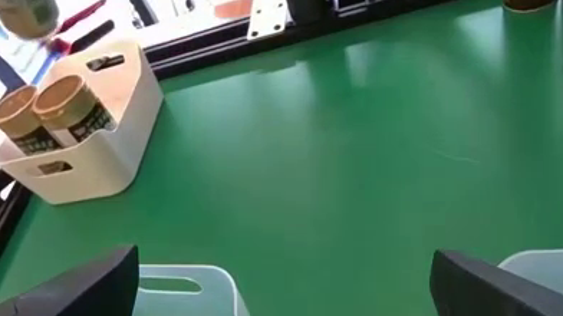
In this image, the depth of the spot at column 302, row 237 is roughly 381 millimeters.
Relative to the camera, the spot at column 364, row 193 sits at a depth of 394 millimeters.
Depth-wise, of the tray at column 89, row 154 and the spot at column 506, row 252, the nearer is the spot at column 506, row 252.
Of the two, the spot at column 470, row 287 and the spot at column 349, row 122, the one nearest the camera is the spot at column 470, row 287.
